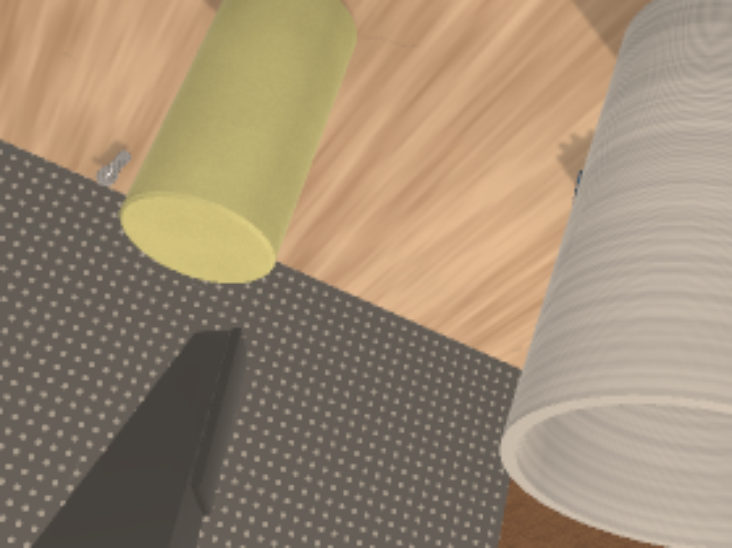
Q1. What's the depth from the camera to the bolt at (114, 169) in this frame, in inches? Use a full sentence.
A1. The bolt at (114, 169) lies at roughly 14.0 inches from the camera.

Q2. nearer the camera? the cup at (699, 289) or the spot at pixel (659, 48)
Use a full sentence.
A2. Between the spot at pixel (659, 48) and the cup at (699, 289), the nearer to the camera turns out to be the cup at (699, 289).

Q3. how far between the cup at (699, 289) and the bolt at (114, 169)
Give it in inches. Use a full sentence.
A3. The vector from the cup at (699, 289) to the bolt at (114, 169) has a length of 8.8 inches.

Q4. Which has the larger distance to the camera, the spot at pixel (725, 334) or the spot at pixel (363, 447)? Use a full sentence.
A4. Of the spot at pixel (725, 334) and the spot at pixel (363, 447), the one with the larger depth is the spot at pixel (363, 447).

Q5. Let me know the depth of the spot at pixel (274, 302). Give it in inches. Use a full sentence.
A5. The range from the camera to the spot at pixel (274, 302) is 29.7 inches.

